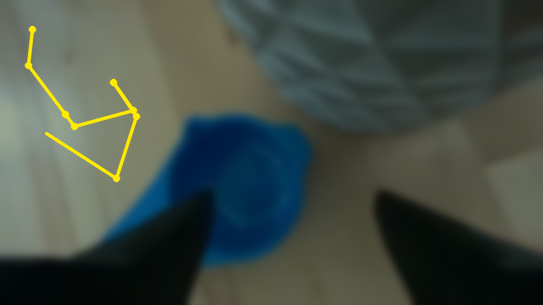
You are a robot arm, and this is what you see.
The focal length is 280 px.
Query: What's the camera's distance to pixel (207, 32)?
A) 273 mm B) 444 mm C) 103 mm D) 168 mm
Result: D)
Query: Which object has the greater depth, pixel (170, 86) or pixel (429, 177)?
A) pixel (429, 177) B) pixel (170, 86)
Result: B)
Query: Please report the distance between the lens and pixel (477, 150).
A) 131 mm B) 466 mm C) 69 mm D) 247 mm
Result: A)
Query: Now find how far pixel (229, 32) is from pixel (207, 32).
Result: 15 mm
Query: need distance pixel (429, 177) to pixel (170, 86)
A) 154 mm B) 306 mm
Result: A)
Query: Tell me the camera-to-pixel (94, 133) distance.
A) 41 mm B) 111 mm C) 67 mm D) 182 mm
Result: D)
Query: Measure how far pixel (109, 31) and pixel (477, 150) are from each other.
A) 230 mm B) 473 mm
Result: A)
